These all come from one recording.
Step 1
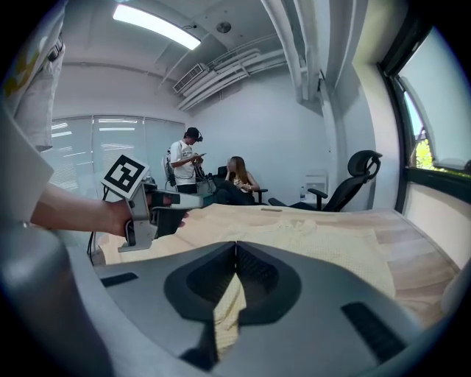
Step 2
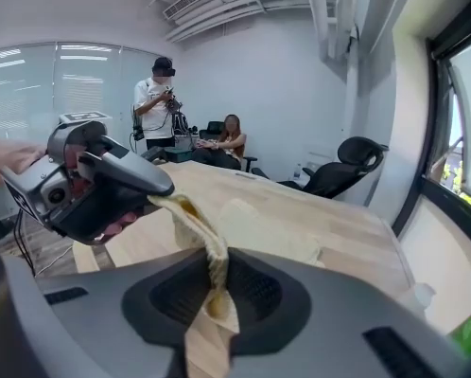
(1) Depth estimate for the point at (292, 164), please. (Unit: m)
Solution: around 1.91 metres
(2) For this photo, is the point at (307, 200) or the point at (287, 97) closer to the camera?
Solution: the point at (307, 200)
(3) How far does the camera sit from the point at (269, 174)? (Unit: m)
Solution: around 2.13 metres
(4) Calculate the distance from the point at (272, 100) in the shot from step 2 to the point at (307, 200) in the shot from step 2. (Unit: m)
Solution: around 1.76 metres
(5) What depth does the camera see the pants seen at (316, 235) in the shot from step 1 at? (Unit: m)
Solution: around 0.30 metres
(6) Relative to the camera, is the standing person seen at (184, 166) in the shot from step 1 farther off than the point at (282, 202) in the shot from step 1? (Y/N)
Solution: N
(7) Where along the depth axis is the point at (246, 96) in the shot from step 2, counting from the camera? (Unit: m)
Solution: around 1.91 metres
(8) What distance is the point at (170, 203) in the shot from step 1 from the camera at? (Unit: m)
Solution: around 0.18 metres
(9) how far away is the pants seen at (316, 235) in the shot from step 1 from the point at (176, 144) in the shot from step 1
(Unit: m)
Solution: around 1.61 metres
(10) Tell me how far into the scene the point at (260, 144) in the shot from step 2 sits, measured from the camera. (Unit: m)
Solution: around 2.05 metres
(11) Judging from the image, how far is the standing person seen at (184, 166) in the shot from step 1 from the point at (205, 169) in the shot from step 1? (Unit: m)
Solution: around 1.39 metres
